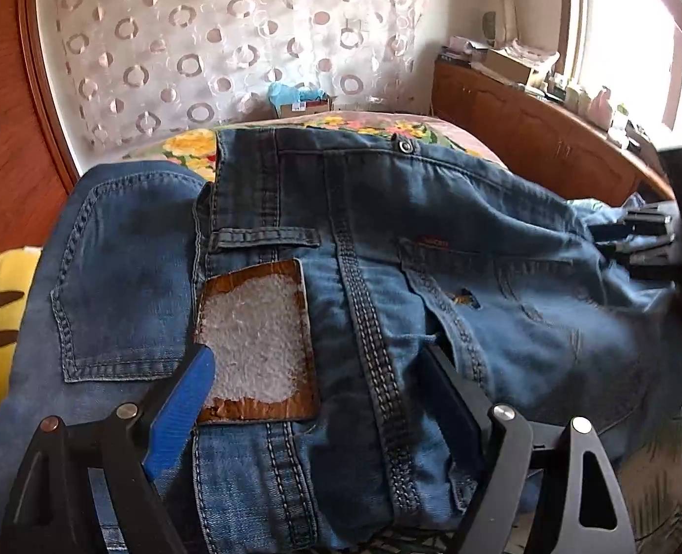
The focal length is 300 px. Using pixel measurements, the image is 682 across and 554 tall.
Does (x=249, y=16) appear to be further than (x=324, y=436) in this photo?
Yes

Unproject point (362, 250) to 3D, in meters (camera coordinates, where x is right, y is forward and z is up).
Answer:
(0.011, 0.150, 0.013)

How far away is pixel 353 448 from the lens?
0.089m

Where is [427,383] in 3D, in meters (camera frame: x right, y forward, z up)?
(0.030, 0.097, -0.036)

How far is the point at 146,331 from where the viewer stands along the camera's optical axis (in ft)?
0.375

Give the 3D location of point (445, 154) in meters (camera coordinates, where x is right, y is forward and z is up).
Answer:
(0.062, 0.161, 0.071)

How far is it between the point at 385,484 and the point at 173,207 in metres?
0.175

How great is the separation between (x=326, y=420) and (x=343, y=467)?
1.8cm

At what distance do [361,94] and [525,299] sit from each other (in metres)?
1.830

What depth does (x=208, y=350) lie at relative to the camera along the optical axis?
9.8 centimetres

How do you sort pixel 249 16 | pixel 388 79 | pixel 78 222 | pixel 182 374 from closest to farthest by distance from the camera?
pixel 182 374
pixel 78 222
pixel 249 16
pixel 388 79

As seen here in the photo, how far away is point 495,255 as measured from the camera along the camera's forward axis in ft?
0.534

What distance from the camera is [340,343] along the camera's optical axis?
11.2cm

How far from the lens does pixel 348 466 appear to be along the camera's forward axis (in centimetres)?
8.6

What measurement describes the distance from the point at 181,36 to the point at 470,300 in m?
1.758

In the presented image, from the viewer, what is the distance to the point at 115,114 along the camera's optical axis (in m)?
1.164

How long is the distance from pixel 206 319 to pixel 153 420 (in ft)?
0.206

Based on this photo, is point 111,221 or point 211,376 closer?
point 211,376

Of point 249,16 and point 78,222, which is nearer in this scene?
point 78,222

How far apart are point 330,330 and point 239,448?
0.183 feet

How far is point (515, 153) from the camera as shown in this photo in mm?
1290

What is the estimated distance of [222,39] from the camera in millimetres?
1132

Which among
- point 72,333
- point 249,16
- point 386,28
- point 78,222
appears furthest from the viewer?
point 386,28
